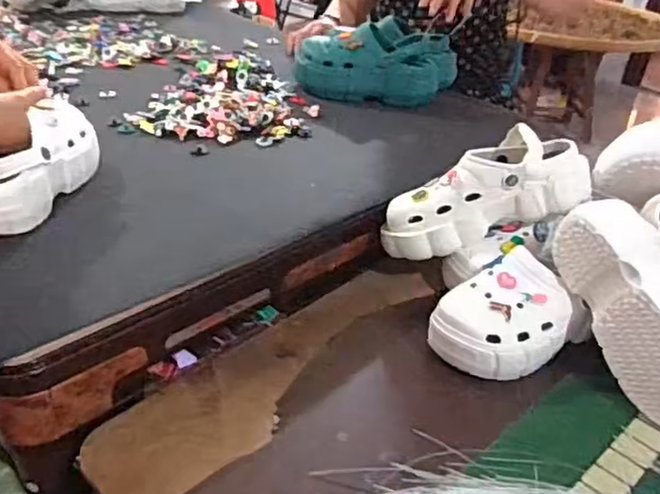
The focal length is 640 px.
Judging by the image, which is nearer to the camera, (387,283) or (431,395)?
(431,395)

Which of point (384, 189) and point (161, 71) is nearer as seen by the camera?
point (384, 189)

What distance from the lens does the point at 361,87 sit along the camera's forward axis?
44.12 inches

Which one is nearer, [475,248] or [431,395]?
[431,395]

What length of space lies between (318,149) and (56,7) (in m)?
0.926

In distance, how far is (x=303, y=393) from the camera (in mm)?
703

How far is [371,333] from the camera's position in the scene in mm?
785

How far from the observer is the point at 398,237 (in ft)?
2.780

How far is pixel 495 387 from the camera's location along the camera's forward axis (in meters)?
0.722

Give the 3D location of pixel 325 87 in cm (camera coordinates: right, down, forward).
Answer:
(-0.8, -28.5, 114.8)

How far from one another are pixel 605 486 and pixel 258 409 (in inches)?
13.73

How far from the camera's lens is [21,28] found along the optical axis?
134.4cm

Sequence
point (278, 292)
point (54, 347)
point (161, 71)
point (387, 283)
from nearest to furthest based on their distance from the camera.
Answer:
point (54, 347)
point (278, 292)
point (387, 283)
point (161, 71)

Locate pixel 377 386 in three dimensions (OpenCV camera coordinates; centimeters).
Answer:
(5.3, 15.6, 71.8)

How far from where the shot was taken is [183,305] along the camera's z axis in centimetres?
68.7

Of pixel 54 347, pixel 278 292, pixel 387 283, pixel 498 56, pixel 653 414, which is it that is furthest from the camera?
pixel 498 56

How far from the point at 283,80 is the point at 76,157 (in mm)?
502

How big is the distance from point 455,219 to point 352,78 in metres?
0.422

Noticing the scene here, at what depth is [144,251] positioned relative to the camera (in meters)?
0.728

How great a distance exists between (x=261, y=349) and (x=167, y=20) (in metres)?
1.078

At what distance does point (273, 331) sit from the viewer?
78.0 cm

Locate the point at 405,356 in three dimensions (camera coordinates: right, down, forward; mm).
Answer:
(90, 130, 761)

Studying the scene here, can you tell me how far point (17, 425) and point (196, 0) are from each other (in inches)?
53.20
